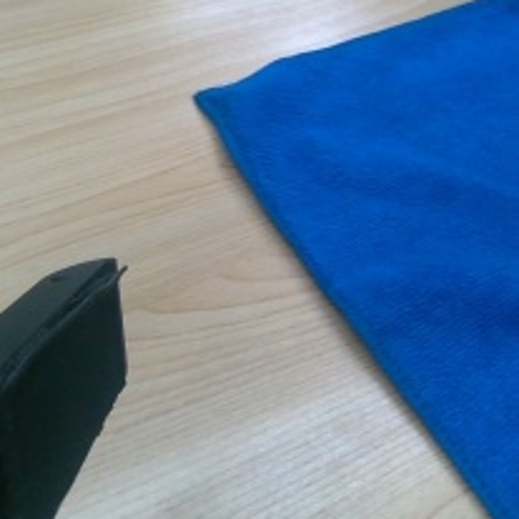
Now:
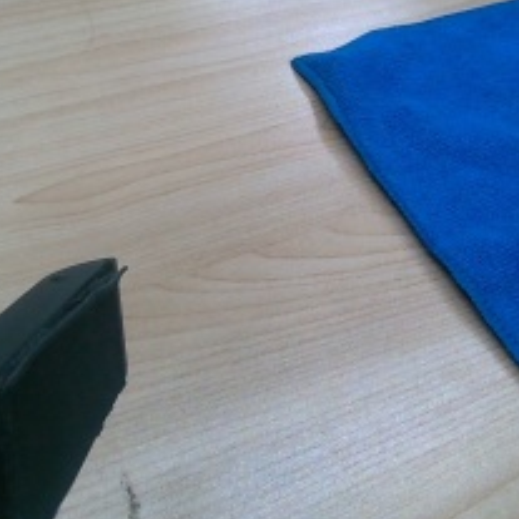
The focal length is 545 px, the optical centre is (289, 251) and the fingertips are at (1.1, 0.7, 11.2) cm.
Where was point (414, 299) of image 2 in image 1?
[309, 347]
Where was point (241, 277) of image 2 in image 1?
[129, 336]
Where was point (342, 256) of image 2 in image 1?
[235, 306]
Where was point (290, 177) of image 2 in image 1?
[186, 223]
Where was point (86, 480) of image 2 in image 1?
out of view
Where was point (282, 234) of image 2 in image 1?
[174, 286]
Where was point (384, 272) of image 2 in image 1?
[278, 319]
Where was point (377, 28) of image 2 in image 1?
[281, 57]
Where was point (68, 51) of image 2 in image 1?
out of view
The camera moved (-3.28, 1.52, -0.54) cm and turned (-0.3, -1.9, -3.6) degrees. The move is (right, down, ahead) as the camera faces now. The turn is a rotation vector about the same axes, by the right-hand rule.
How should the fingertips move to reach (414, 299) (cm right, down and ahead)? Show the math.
Same point in image 1: (309, 347)
Lens distortion: small
With the camera's turn undone = (309, 347) rotated by (0.3, 1.9, 3.6) degrees = (321, 346)
Shift in x = 321 − 414 = -93 px
Pixels from centre = 321 − 289 = 32 px
Depth = (focal length × move right − pixels from centre × move ahead) ÷ shift = (545 × (-3.28) − 32 × (-0.54)) ÷ (-93) = (-1787.6 − (-17.28)) ÷ (-93) = -1770.32 ÷ (-93) = 19.0 cm
Right of the camera = (x − centre x) × depth ÷ focal length = (414 − 289) × 19.0 ÷ 545 = 4.4 cm
Down from the camera = (y − centre y) × depth ÷ focal length = (299 − 251) × 19.0 ÷ 545 = 1.7 cm
Offset = (right, down, depth) − fingertips = (4.4, 1.7, 19.0) − (1.1, 0.7, 11.2) = (3.3, 1.0, 7.8) cm
Between the fingers? no
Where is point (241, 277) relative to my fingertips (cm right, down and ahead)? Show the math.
Same point in image 1: (129, 336)
Lens distortion: small
With the camera's turn undone = (129, 336) rotated by (0.3, 1.9, 3.6) degrees = (144, 323)
Shift in x = 144 − 241 = -97 px
Pixels from centre = 144 − 289 = -145 px
Depth = (focal length × move right − pixels from centre × move ahead) ÷ shift = (545 × (-3.28) − (-145) × (-0.54)) ÷ (-97) = (-1787.6 − 78.3) ÷ (-97) = -1865.9 ÷ (-97) = 19.2 cm
Right of the camera = (x − centre x) × depth ÷ focal length = (241 − 289) × 19.2 ÷ 545 = -1.7 cm
Down from the camera = (y − centre y) × depth ÷ focal length = (277 − 251) × 19.2 ÷ 545 = 0.9 cm
Offset = (right, down, depth) − fingertips = (-1.7, 0.9, 19.2) − (1.1, 0.7, 11.2) = (-2.8, 0.2, 8.0) cm
Between the fingers? no
